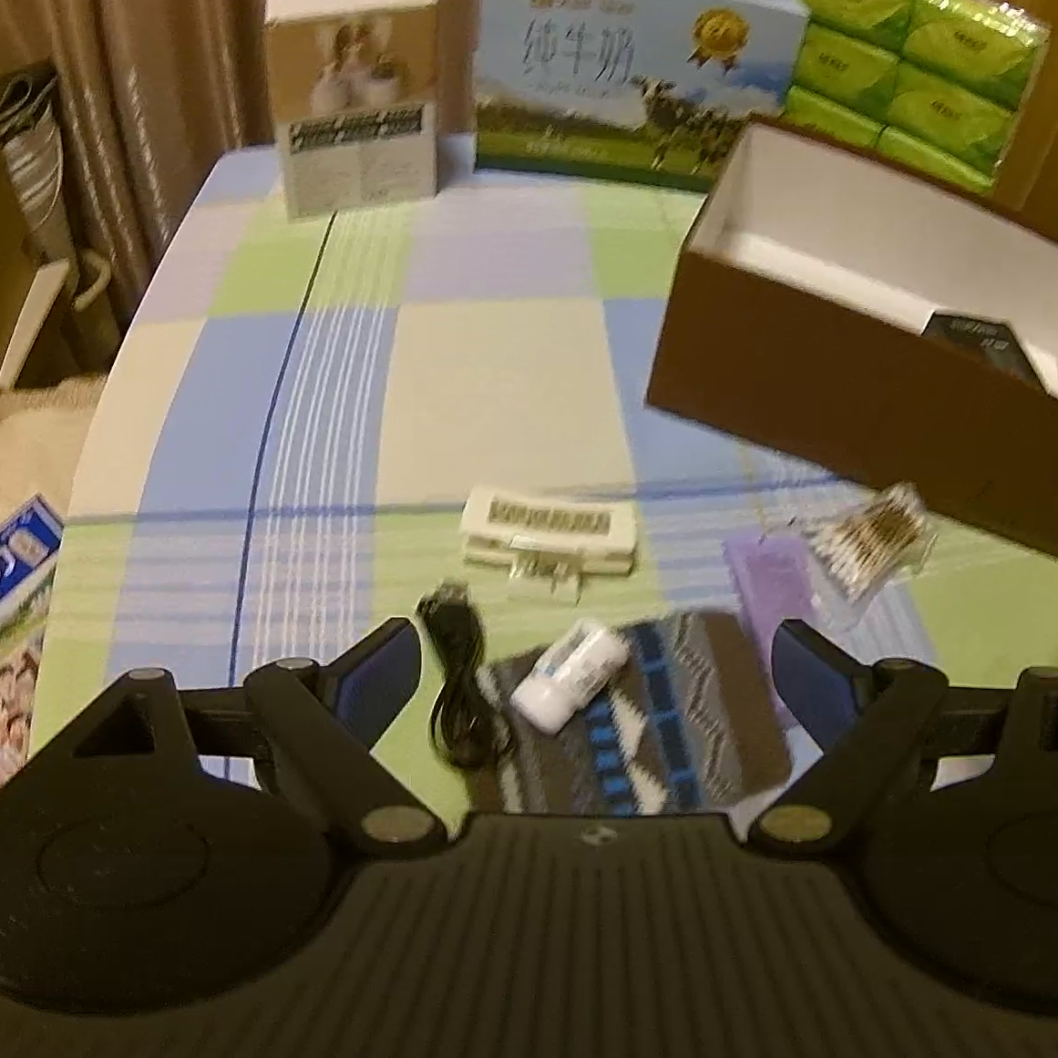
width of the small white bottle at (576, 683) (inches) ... 1.1
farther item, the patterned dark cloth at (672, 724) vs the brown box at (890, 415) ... brown box
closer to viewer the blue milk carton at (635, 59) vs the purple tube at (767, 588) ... purple tube
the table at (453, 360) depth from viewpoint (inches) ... 16.9
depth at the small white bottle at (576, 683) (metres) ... 0.262
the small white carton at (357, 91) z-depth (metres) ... 0.443
